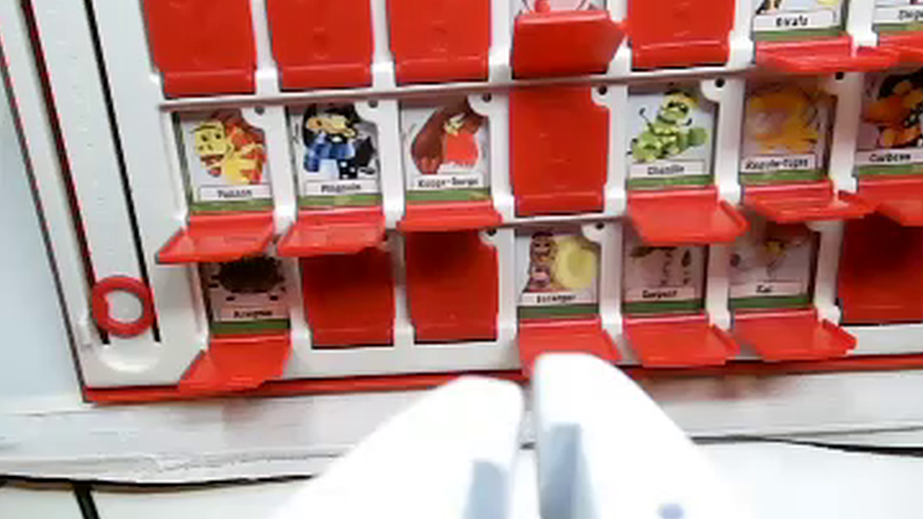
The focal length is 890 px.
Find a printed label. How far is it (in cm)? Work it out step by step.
Location: (674, 124)
Opposite edges: (672, 88), (672, 186)
Span in pixels = 186 - 88 = 98 px
Real span: about 2.8 cm
Depth = focal length * real span / span in pixels = 890 * 2.8 / 98 = 25.4 cm
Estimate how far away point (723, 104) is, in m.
0.249
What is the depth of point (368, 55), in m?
0.242
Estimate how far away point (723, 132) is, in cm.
25.3
